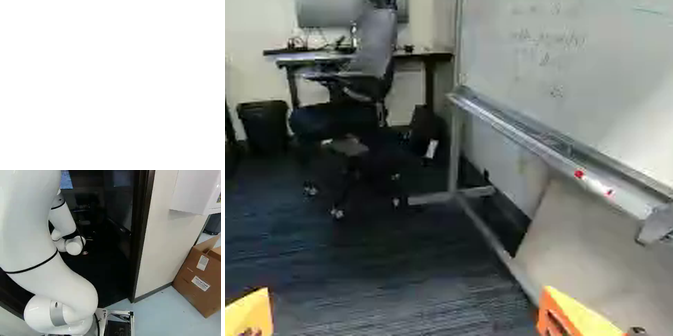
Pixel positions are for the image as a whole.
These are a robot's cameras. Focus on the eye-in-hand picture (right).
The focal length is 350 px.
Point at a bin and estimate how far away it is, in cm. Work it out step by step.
Location: (264, 127)
Opposite edges: (261, 100), (265, 155)
Size in pixels = sqrt((265 - 261)**2 + (155 - 100)**2) = 55 px
Physical size ~ 42.2 cm
Distance from the camera = focal length * physical size / size in pixels = 350 * 42.2 / 55 = 268.5 cm
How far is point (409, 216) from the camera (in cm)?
200.3
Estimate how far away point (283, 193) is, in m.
2.29
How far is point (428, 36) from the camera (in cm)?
292.6
